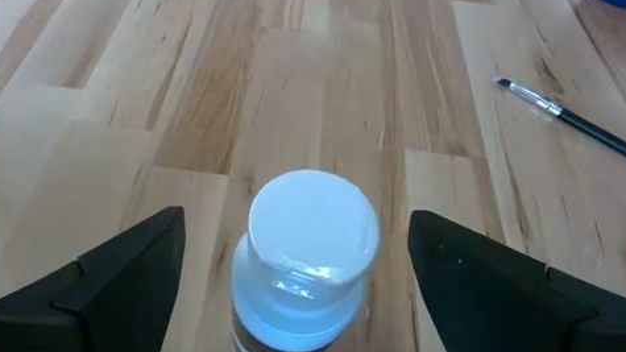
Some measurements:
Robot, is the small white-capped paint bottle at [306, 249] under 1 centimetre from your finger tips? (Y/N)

N.

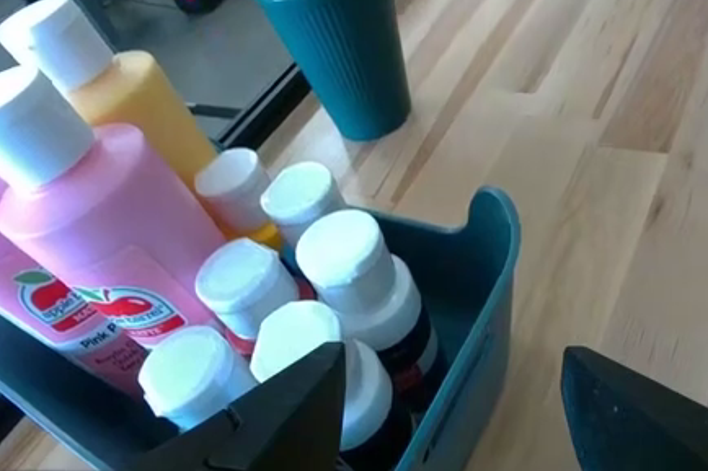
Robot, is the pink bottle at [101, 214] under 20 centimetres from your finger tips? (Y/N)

Y.

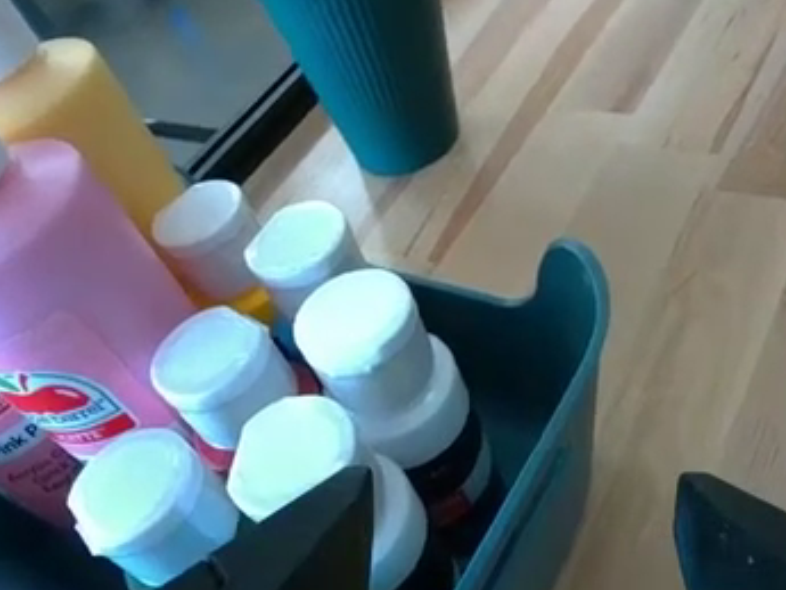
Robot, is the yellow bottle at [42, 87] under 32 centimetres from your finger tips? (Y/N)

Y.

